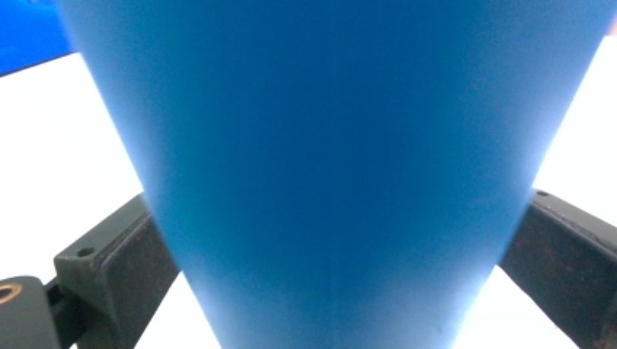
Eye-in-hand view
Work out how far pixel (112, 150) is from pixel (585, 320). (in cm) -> 22.2 centimetres
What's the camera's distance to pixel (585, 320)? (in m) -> 0.065 metres
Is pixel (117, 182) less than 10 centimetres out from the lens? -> No
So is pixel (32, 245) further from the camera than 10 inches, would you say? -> No
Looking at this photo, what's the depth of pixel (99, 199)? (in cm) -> 15.9 centimetres
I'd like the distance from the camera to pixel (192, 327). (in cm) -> 10.8 centimetres
